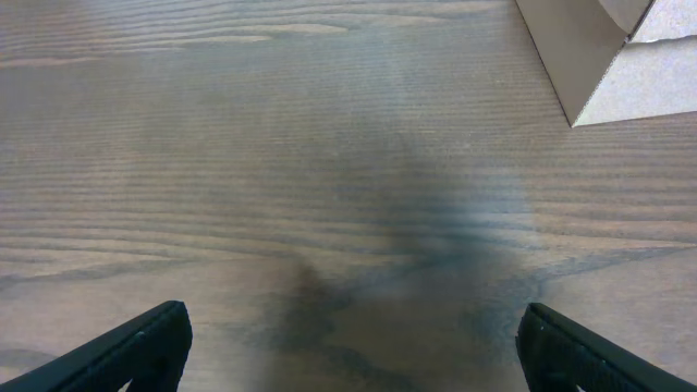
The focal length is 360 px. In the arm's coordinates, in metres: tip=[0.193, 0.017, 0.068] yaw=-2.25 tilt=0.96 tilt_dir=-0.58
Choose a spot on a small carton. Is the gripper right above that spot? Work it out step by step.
Small carton: at (615, 45)
Going straight down, the gripper lands at: (372, 350)
Error right in the image: about 0.117 m
Error up in the image: about 0.120 m
Image right, in the arm's axes = (cos(yaw), sin(yaw)) = (cos(-2.25), sin(-2.25)) = (-0.628, -0.778)
Image up, in the arm's axes = (-sin(yaw), cos(yaw)) = (0.778, -0.628)
Move = error right * image right + error up * image up = 0.117 * (-0.628, -0.778) + 0.120 * (0.778, -0.628) = (0.020, -0.166) m
Goal = tip + move = (0.193, 0.017) + (0.020, -0.166) = (0.213, -0.149) m
Length of the move = sqrt(0.020^2 + (-0.166)^2) = 0.167 m
Lined up (within 0.02 m)? 0.167 >= 0.02, so no
